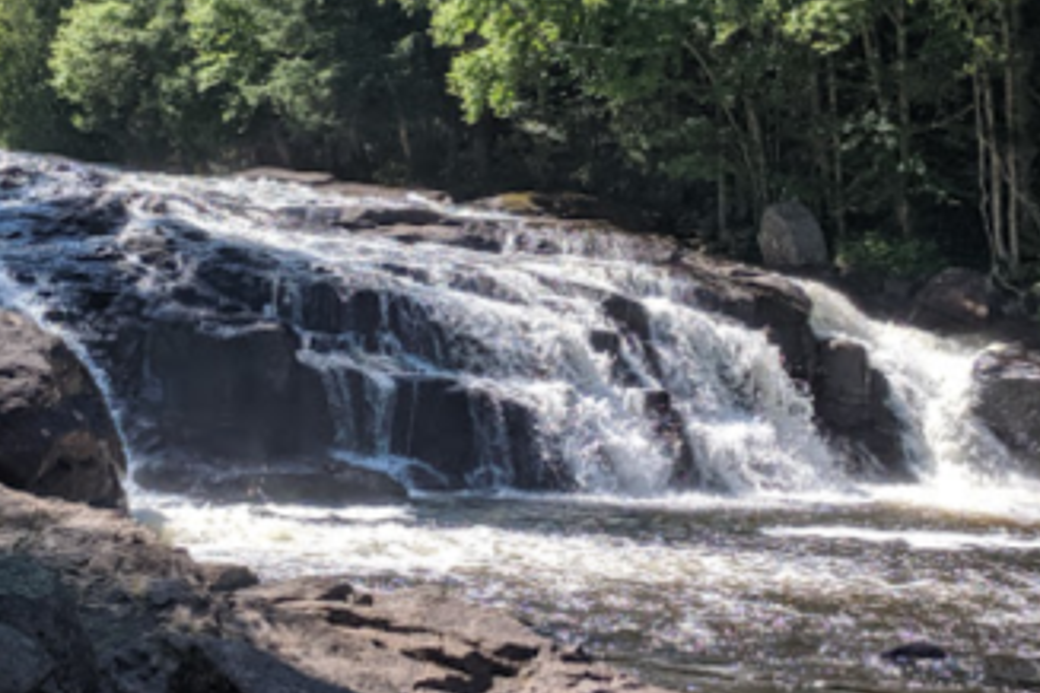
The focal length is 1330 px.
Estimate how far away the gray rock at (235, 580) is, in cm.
723.0
